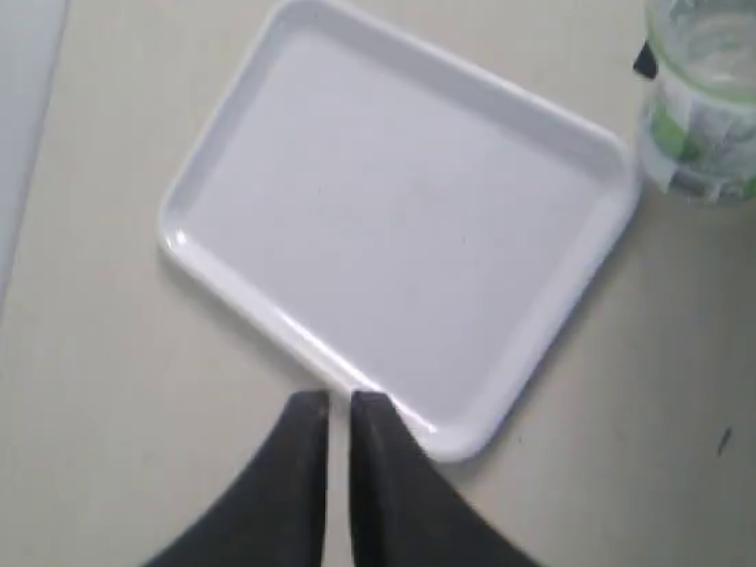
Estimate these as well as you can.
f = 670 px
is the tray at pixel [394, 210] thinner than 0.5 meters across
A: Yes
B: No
A: Yes

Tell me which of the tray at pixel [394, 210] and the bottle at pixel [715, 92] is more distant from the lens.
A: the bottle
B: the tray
B: the tray

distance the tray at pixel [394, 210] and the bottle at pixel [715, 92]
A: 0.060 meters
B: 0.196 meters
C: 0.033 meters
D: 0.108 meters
B: 0.196 meters

